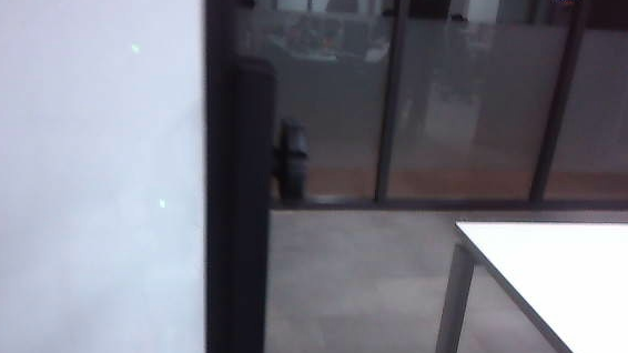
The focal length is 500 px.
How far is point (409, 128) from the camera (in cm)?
304.3
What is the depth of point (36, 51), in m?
0.244
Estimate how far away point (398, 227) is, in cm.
301.6
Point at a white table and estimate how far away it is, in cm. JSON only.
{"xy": [576, 289], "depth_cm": 92.4}
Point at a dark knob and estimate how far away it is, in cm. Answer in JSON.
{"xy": [290, 155], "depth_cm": 26.8}
